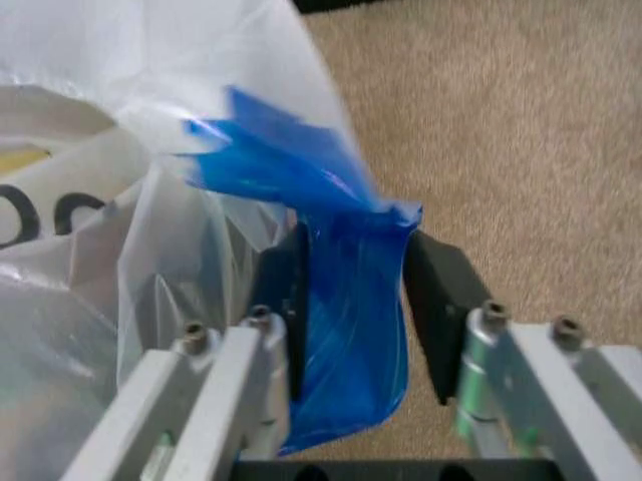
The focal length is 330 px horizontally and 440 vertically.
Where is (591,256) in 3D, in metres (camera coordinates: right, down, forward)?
(0.272, 0.010, 0.319)

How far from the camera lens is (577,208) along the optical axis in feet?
1.096

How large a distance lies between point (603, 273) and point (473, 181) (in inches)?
5.39

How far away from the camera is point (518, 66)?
394mm

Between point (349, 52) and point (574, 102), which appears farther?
point (349, 52)

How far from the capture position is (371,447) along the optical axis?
0.307m

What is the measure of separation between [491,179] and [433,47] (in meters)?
0.161

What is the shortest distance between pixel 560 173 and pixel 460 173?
101mm

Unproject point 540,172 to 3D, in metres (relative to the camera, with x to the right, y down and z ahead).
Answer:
(0.245, -0.058, 0.354)

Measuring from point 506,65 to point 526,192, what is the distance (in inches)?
5.21

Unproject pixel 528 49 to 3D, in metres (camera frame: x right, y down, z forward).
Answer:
(0.261, -0.179, 0.397)

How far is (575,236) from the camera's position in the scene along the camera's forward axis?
0.327m

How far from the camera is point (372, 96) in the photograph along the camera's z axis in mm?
433

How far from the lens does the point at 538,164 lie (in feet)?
1.171

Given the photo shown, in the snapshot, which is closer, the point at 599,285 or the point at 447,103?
the point at 599,285

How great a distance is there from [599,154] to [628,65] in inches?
3.74

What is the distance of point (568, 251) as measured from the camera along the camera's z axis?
325 millimetres

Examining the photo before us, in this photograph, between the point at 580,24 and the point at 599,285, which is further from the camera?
the point at 580,24

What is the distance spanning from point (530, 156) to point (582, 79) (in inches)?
3.83

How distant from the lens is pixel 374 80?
0.438 meters

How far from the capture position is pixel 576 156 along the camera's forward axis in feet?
1.145
